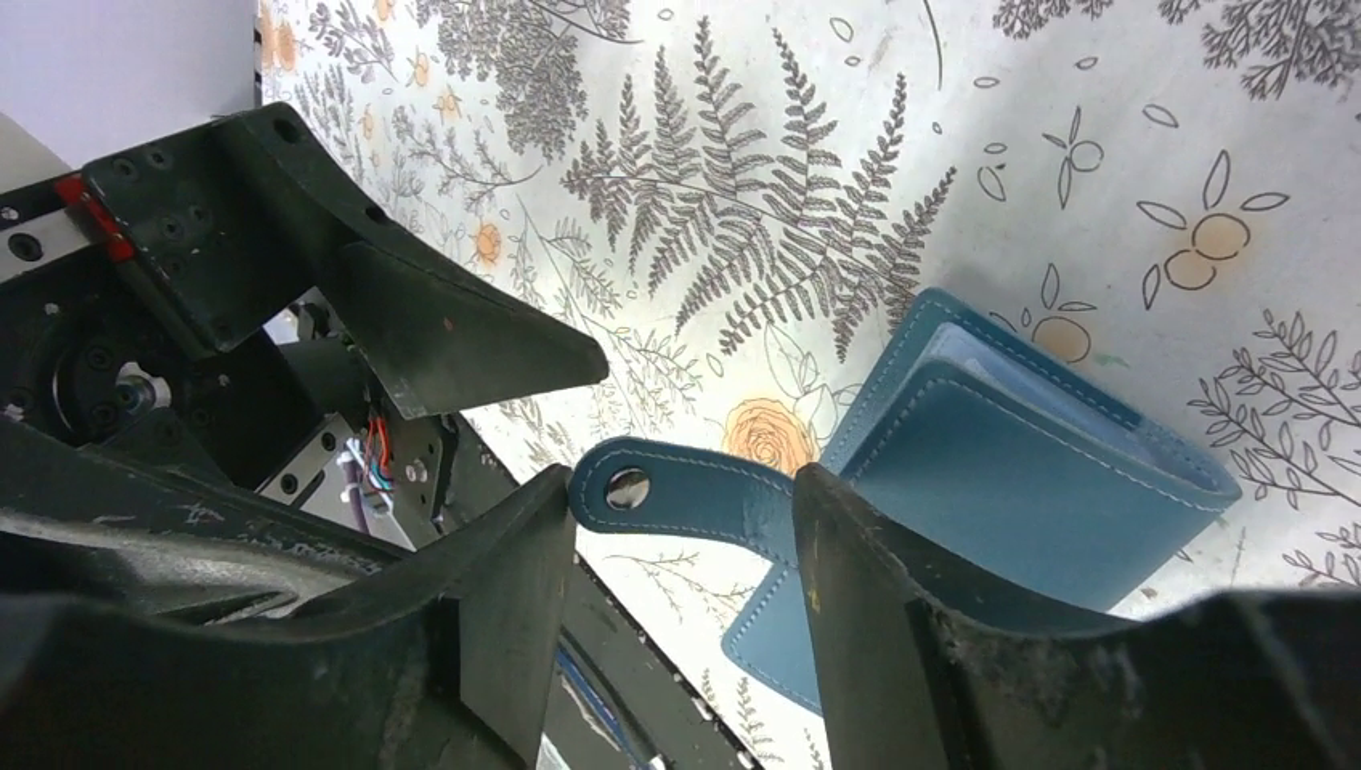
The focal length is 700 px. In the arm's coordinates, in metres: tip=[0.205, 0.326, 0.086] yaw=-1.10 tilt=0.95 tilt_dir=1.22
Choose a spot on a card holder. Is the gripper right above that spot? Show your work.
Card holder: pixel (1003, 457)
Where the gripper would land: (683, 478)
Offset right in the image ~ 0.052 m
Offset up in the image ~ 0.007 m
Image right, in the arm's axes = (cos(yaw), sin(yaw)) = (cos(-1.10), sin(-1.10)) = (0.454, -0.891)
Image up, in the arm's axes = (-sin(yaw), cos(yaw)) = (0.891, 0.454)
Move = offset right * image right + offset up * image up = 0.052 * (0.454, -0.891) + 0.007 * (0.891, 0.454) = (0.030, -0.043) m
Target = tip + move = (0.205, 0.326) + (0.030, -0.043) = (0.235, 0.283) m
Distance to move = sqrt(0.030**2 + (-0.043)**2) = 0.052 m
Lined up (within 0.02 m)? 0.052 >= 0.02, so no
